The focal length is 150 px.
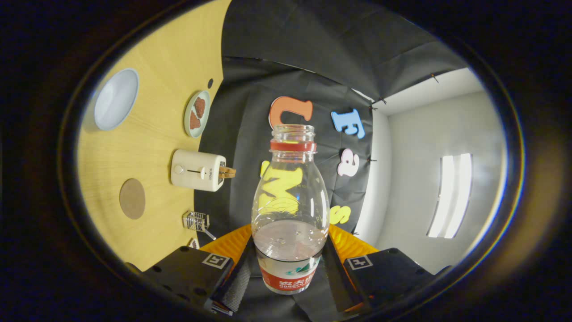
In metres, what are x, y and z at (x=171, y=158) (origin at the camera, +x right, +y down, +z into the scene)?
(-0.377, -0.030, 0.356)

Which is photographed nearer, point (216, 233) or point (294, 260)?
point (294, 260)

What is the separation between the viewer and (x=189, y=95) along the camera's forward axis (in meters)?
0.360

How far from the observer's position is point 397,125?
1.770 m

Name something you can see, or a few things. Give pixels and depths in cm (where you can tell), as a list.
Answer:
- wooden table (147, 147)
- small plate (197, 113): 47.2 cm
- clear plastic bottle (291, 201)
- cream toaster (198, 169): 37.1 cm
- small wire rack (195, 220)
- pale blue cup (116, 99)

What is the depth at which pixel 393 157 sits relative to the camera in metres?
1.873

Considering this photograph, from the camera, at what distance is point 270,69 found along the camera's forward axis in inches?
30.93

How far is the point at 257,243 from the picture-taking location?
97mm

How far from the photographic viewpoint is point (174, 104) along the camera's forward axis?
0.932ft

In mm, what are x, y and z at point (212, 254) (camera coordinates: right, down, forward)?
(-48, 63, 65)

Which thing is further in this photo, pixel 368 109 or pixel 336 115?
pixel 368 109

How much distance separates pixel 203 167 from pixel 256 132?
49.6cm

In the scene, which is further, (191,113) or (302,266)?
(191,113)

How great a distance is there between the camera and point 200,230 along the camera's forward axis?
453 mm

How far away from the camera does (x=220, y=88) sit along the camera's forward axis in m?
0.699

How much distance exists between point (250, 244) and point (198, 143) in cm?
69.9

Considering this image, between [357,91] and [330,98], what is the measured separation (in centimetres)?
37.6

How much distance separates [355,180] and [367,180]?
0.200m
